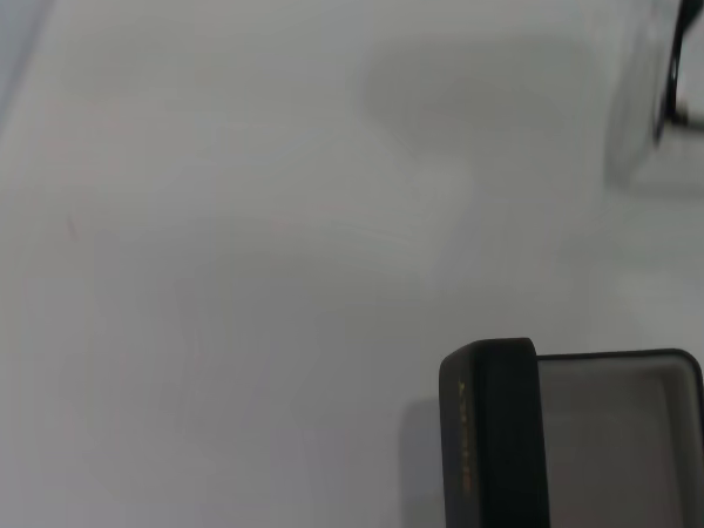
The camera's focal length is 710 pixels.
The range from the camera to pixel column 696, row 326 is 29.6 cm.
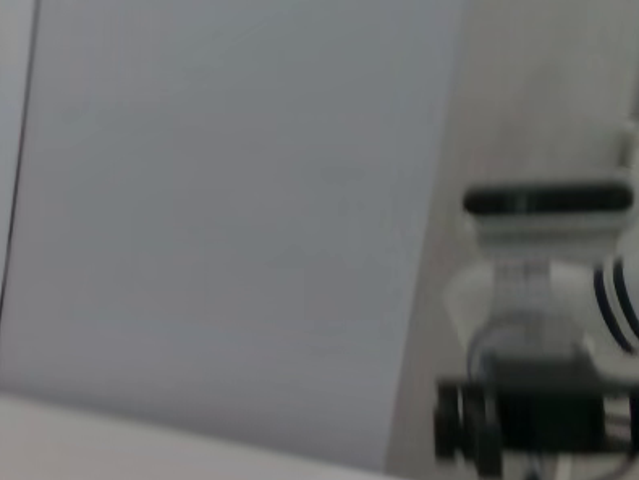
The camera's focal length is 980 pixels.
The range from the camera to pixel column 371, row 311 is 96.5 cm.
